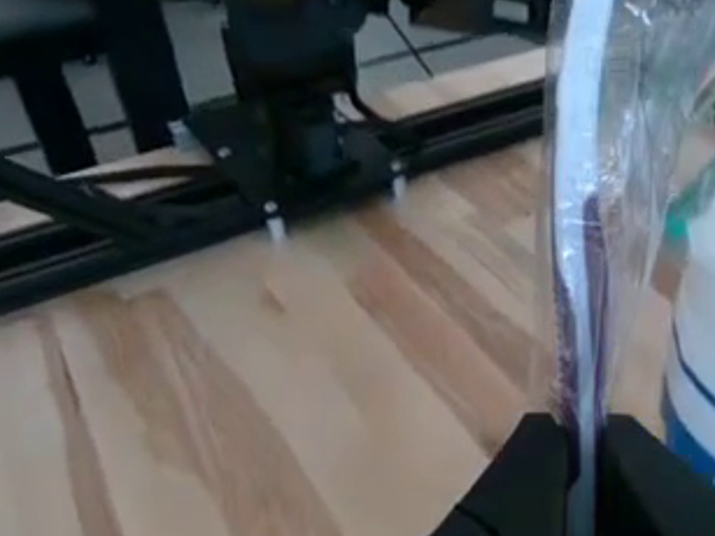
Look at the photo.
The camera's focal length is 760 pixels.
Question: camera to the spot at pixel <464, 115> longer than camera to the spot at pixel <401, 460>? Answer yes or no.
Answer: yes

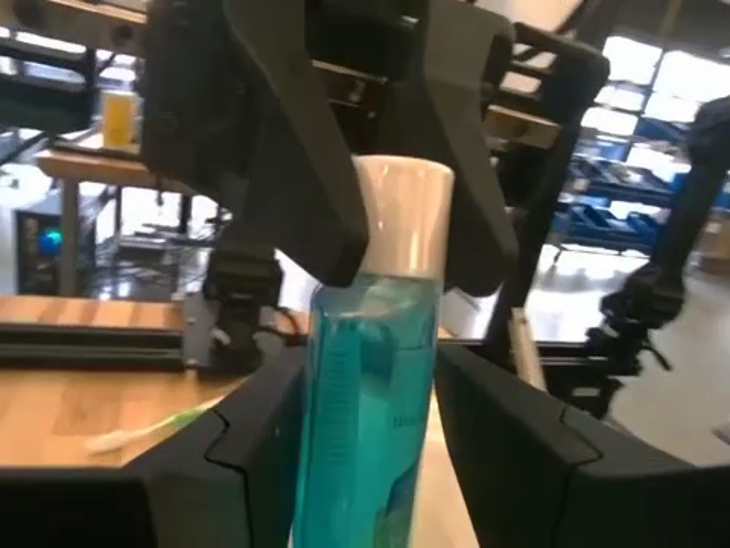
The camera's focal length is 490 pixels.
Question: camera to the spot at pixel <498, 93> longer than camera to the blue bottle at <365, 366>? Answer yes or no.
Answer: yes

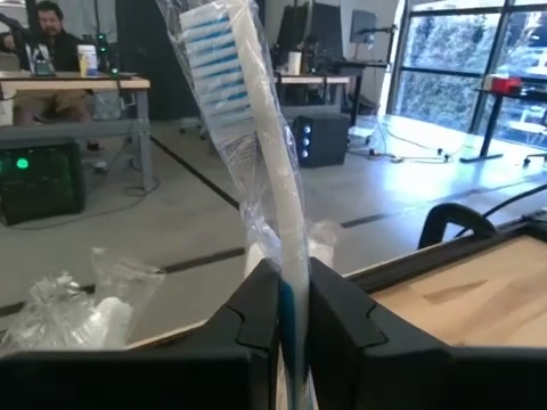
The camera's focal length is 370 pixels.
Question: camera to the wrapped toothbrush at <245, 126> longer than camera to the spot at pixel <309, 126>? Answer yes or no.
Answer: no

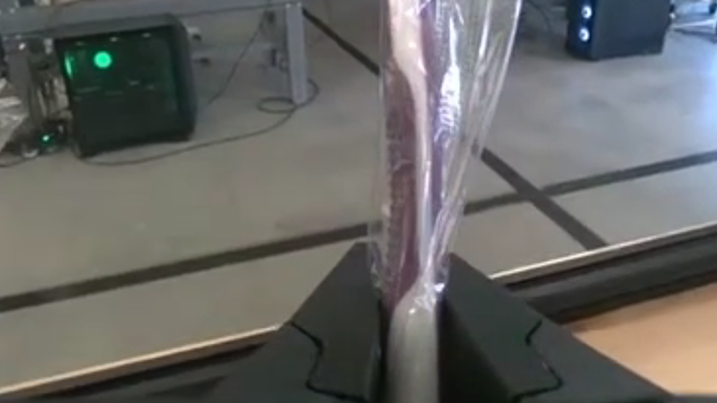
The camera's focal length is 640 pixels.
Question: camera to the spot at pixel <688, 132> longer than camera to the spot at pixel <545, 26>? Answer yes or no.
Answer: no

